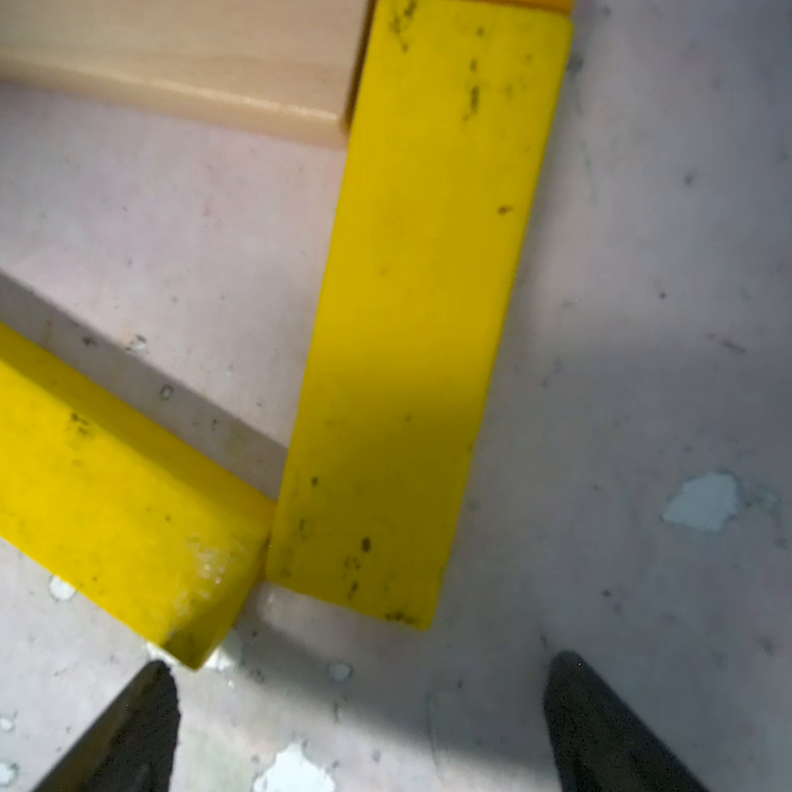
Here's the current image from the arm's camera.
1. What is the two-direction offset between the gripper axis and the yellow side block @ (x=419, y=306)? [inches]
0.4 inches right, then 2.4 inches up
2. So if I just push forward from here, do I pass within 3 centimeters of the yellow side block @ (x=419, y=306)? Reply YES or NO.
NO
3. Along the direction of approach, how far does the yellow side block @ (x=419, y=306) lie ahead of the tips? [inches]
0.6 inches
